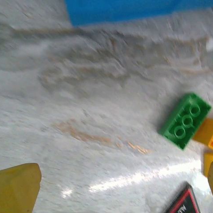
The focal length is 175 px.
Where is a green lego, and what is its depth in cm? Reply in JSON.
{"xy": [186, 120], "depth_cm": 20.9}
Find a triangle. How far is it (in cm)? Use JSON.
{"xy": [183, 202], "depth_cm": 22.2}
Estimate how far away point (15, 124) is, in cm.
20.0
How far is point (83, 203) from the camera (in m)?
0.212
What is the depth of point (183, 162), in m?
0.229
